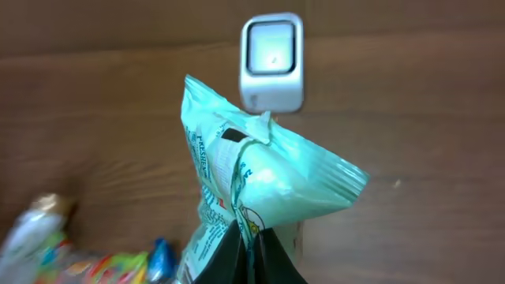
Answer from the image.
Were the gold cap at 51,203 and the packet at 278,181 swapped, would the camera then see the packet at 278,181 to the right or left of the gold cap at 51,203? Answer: left
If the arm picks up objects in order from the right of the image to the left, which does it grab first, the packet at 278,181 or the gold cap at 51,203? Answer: the packet
